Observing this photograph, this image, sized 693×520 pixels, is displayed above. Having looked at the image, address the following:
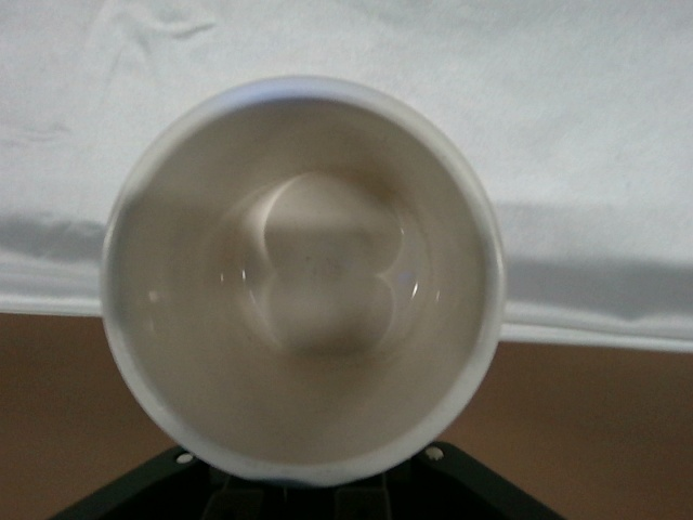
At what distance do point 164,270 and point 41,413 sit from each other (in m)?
0.258

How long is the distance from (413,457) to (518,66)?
8.73 inches

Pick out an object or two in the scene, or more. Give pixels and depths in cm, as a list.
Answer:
- mug (302, 275): 17.6 cm
- cloth (563, 129): 23.6 cm

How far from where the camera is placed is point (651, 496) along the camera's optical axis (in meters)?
0.247

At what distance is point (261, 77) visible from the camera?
25.3 cm

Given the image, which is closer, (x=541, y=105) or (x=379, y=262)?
(x=379, y=262)

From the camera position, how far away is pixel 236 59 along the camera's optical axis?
0.834 ft

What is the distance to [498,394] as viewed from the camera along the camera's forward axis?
0.833 ft

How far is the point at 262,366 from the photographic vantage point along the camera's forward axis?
15.3 cm

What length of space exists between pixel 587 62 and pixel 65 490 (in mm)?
437

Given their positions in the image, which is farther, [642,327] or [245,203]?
[642,327]

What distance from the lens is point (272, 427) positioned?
0.113 m

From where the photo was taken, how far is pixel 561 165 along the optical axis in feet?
0.778

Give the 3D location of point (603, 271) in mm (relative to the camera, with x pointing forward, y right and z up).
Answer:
(235, 144, -5)

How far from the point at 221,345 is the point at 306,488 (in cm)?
6.4

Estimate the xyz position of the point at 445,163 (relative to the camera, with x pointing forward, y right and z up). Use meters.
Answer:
(0.154, 0.036, 0.036)

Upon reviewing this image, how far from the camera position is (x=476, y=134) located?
24.2 cm

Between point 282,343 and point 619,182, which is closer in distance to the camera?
point 282,343
